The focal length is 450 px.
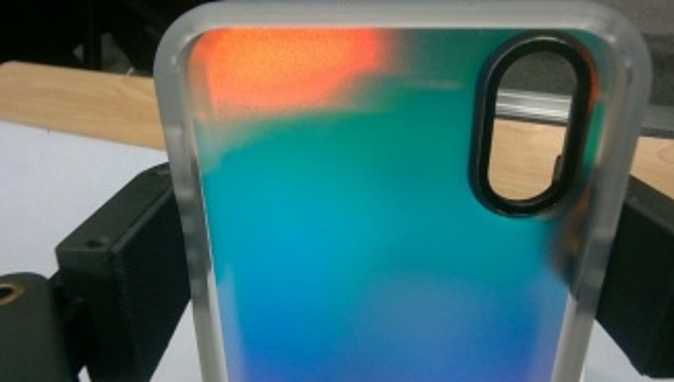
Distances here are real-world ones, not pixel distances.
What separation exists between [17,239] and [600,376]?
445mm

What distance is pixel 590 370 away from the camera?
0.25m

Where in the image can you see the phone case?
[392,246]

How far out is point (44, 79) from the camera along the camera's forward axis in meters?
0.55

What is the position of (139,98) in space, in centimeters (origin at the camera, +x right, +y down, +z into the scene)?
(-21.2, -10.0, 48.9)

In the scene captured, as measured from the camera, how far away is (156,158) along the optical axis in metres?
0.41

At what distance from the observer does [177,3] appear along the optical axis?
56.63 inches

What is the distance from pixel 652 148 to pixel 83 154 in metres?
0.49

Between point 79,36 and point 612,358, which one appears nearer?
point 612,358

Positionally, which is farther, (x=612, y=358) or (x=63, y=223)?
(x=63, y=223)

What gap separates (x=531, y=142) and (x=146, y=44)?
146.8 cm

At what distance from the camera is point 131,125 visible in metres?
0.47

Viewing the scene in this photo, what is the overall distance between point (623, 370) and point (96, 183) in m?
0.42

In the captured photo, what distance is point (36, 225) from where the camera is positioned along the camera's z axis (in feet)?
1.28

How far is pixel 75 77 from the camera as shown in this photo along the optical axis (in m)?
0.54

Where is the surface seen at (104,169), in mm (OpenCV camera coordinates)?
(-210, -20, 410)

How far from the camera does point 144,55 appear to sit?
1.52 m
